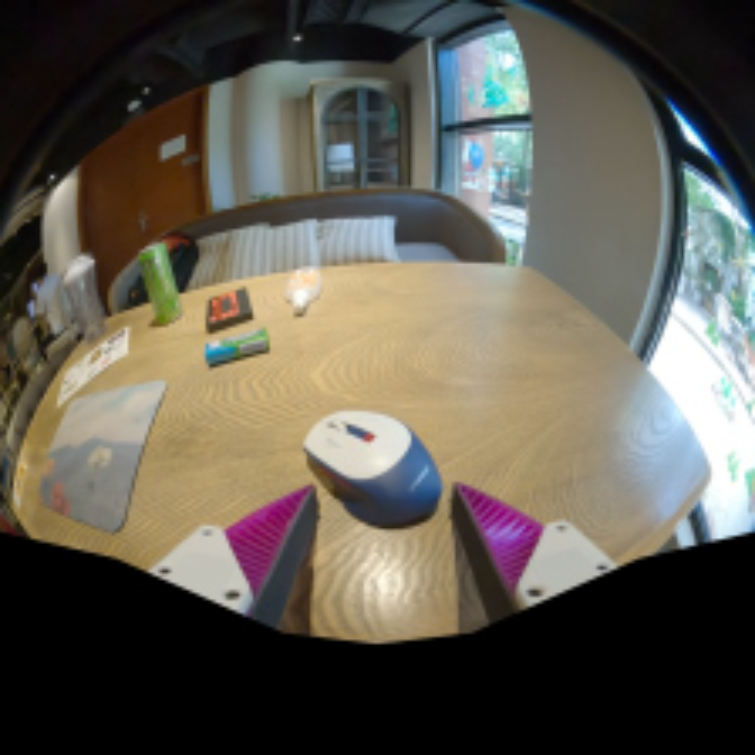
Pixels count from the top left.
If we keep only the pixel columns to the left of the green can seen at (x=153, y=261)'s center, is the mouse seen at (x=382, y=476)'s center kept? No.
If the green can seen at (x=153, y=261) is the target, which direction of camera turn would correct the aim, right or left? Left.
